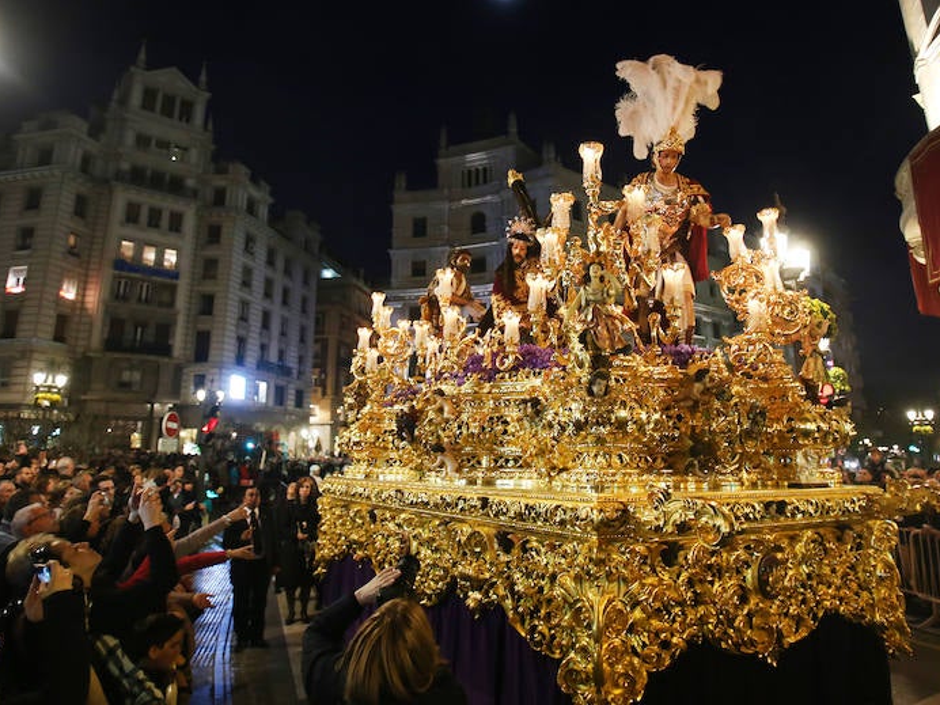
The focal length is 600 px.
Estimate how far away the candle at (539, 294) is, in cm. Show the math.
Edge pixels: (539, 272), (540, 309)
True size: about 32.5 cm
Size in pixels = sqrt((540 - 539)^2 + (309 - 272)^2) = 37 px
Depth = focal length * true size / size in pixels = 600 * 32.5 / 37 = 527.0 cm
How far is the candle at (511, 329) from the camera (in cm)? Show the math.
Edge pixels: (510, 310), (510, 345)
True size: about 31.0 cm
Size in pixels = 345 - 310 = 35 px
Depth = focal length * true size / size in pixels = 600 * 31.0 / 35 = 531.4 cm
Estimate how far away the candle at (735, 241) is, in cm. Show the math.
Edge pixels: (733, 225), (738, 261)
True size: about 32.5 cm
Size in pixels = sqrt((738 - 733)^2 + (261 - 225)^2) = 36 px
Depth = focal length * true size / size in pixels = 600 * 32.5 / 36 = 541.7 cm
